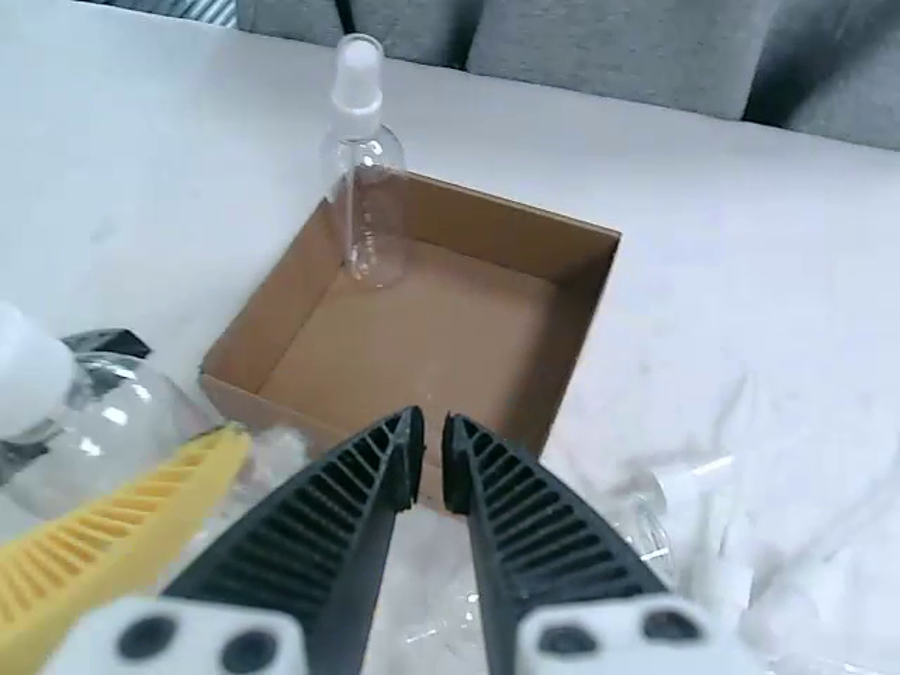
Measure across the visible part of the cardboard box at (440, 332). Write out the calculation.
Physical size ≈ 15.9 cm
Endpoints: (279, 261), (565, 387)
Size in the image = √((565 - 279)² + (387 - 261)²) = 313 px
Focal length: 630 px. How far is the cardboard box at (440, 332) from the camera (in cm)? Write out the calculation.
Depth = focal length × physical size / size in the image = 630 × 15.9 / 313 = 32.0 cm
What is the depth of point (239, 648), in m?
0.071
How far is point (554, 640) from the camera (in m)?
0.074
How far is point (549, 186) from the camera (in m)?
0.407
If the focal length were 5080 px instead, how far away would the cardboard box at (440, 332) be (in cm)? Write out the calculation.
Depth = focal length × physical size / size in the image = 5080 × 15.9 / 313 = 258.1 cm
